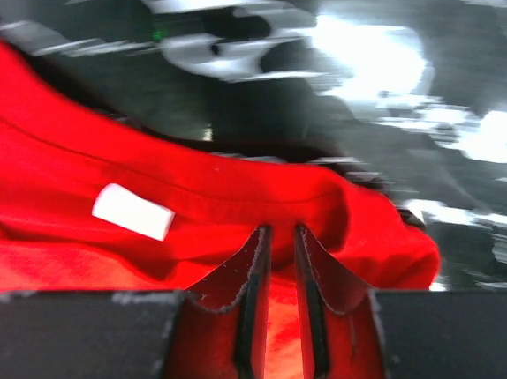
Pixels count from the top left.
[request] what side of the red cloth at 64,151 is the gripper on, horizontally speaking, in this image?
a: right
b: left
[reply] a
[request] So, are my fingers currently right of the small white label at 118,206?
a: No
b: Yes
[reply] b
